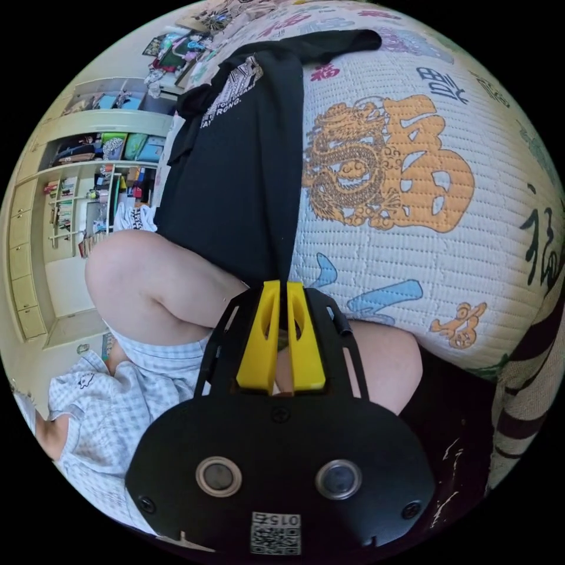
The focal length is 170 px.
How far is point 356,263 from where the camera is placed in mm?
157

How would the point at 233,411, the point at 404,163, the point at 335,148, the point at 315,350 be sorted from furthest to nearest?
the point at 335,148, the point at 404,163, the point at 315,350, the point at 233,411

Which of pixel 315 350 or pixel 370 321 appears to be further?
pixel 370 321

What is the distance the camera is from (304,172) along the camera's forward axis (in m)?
0.175

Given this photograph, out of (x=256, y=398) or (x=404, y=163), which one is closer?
(x=256, y=398)

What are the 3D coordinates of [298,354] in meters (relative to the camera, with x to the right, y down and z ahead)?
(0.008, 0.030, 0.070)

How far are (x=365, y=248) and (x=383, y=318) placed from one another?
0.240 feet

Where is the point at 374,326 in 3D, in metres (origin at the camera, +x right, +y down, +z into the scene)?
(0.098, 0.042, 0.155)

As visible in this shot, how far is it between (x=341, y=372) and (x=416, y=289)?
12.5 centimetres

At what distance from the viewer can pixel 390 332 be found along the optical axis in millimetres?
144

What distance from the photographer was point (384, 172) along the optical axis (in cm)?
12.0

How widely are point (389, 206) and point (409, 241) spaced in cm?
3.8

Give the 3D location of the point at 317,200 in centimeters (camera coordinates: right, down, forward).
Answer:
(4.2, -9.7, 17.1)

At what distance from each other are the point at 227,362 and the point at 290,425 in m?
0.037

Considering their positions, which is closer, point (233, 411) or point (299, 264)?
point (233, 411)

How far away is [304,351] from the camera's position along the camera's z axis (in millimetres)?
71

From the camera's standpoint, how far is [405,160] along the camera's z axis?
103 mm

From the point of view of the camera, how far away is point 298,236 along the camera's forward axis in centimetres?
19.6

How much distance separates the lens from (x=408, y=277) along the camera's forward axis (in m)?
0.128

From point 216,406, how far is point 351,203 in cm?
18.9

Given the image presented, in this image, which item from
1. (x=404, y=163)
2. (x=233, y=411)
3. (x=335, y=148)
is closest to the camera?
(x=233, y=411)

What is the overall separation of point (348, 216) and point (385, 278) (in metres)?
0.072

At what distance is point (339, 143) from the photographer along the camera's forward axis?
0.452ft
